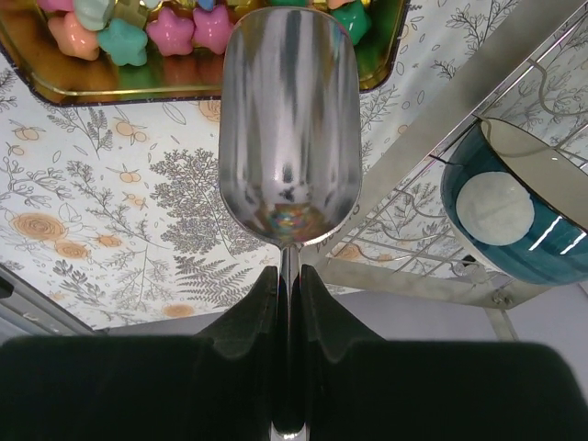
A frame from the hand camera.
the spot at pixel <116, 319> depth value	18.7 in.
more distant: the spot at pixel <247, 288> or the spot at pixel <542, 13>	The spot at pixel <247, 288>.
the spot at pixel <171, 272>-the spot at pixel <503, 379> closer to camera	The spot at pixel <503, 379>.
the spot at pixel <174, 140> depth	10.1 in.
